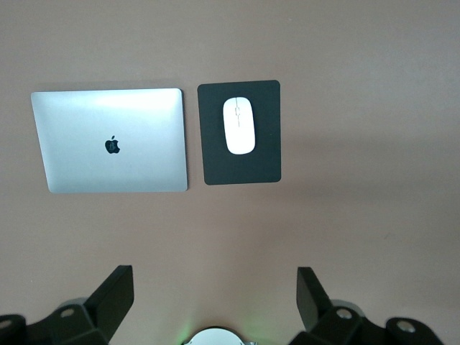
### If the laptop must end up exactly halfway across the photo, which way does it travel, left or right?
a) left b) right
b

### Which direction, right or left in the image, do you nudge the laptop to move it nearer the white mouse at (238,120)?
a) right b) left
a

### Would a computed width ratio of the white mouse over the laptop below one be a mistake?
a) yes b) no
b

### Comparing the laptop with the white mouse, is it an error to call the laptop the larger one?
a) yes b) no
b

